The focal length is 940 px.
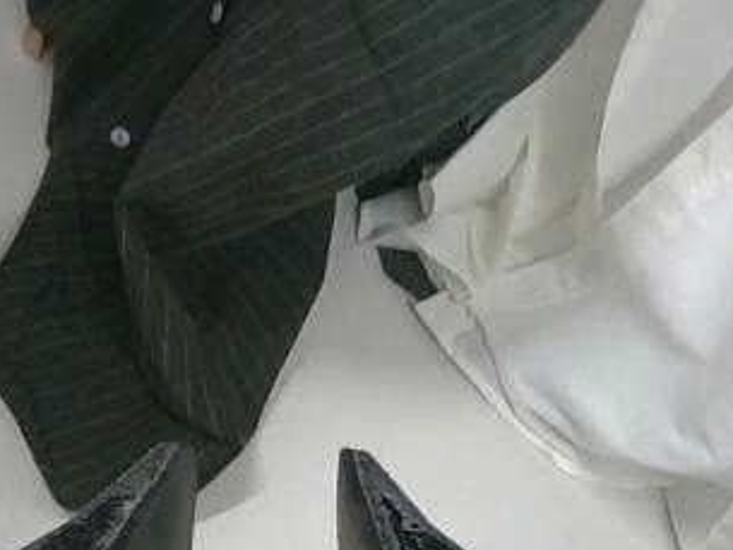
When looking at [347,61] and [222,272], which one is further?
[222,272]

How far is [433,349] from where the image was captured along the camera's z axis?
0.616m

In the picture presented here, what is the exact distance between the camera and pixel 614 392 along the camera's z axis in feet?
1.931

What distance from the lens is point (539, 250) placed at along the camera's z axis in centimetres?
60.6

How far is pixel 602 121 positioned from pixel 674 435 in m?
0.192

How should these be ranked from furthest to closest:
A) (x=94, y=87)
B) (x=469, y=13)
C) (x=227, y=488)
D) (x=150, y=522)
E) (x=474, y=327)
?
(x=474, y=327) > (x=94, y=87) > (x=227, y=488) > (x=469, y=13) > (x=150, y=522)

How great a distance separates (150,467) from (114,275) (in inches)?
15.72

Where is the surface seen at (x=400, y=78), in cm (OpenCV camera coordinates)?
(1.4, -8.3, 41.0)

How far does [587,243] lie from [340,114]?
218 millimetres

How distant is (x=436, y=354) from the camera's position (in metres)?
0.615

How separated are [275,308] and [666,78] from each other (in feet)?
0.807

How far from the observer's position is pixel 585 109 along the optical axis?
0.558 metres

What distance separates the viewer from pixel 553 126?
570 mm

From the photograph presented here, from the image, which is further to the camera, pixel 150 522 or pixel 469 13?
pixel 469 13

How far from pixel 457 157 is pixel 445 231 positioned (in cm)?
8.1

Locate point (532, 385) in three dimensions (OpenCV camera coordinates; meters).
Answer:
(0.106, 0.072, 0.611)

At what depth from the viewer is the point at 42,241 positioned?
0.498 metres

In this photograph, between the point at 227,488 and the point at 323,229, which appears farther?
the point at 323,229

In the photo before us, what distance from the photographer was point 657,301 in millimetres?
553

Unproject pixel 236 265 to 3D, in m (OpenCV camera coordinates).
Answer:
(-0.076, -0.005, 0.547)

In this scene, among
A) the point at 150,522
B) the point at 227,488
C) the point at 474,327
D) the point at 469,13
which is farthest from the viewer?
the point at 474,327

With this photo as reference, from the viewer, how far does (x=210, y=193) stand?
43.4 centimetres

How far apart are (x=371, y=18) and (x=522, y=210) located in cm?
22.9
